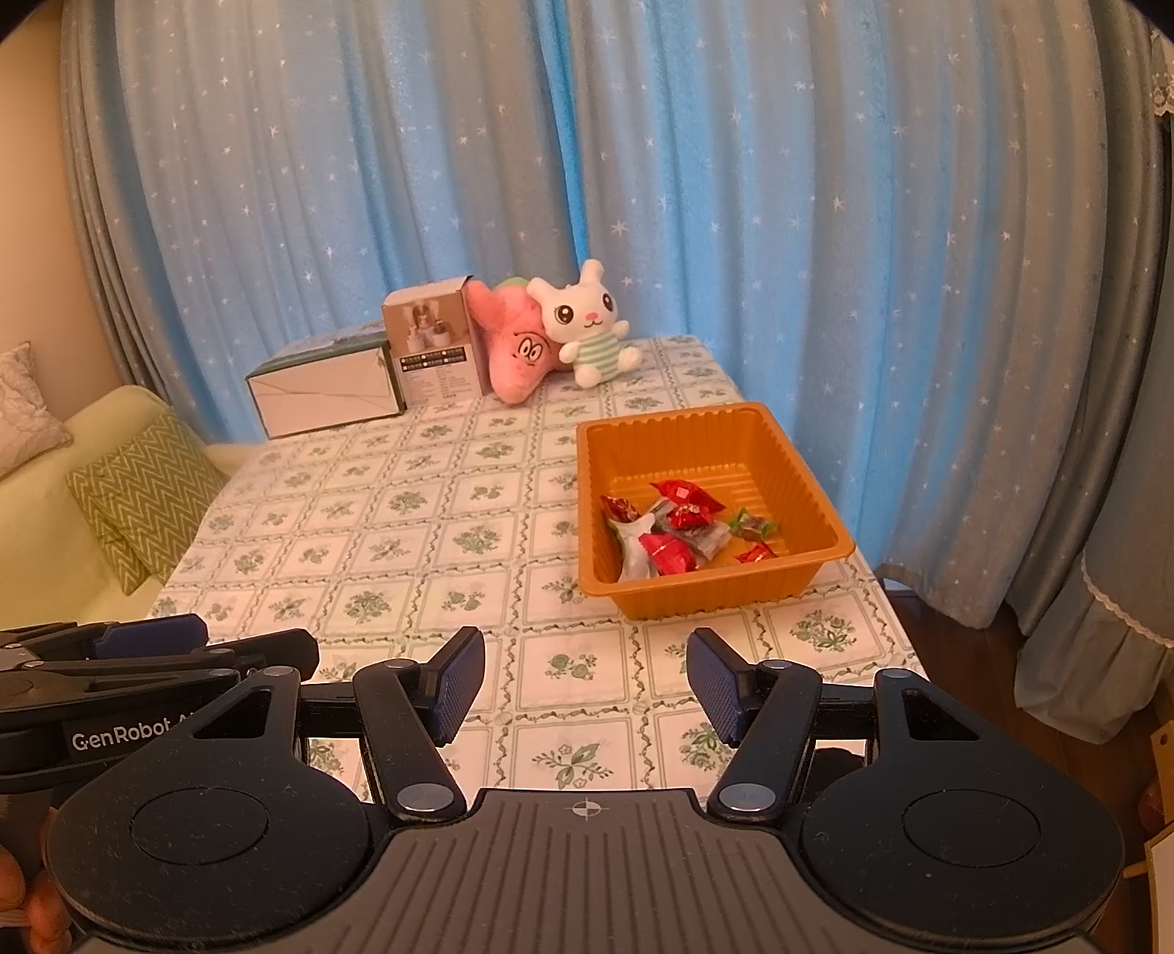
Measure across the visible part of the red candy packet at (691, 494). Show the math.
True size ≈ 6.6 cm
Opposite edges: (654, 486), (717, 500)
Apparent size = √((717 - 654)² + (500 - 486)²) = 65 px
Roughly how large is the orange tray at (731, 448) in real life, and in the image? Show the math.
True size ≈ 21.6 cm
Opposite edges: (579, 524), (825, 494)
Apparent size = √((825 - 579)² + (524 - 494)²) = 248 px
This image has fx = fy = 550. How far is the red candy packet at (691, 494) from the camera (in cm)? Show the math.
Distance = focal length × true size / apparent size = 550 × 6.6 / 65 = 55.8 cm
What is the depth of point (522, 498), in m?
0.62
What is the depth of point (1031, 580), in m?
1.07
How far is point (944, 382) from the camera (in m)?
0.97
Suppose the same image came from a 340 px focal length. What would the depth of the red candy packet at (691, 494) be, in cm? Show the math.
Distance = focal length × true size / apparent size = 340 × 6.6 / 65 = 34.5 cm
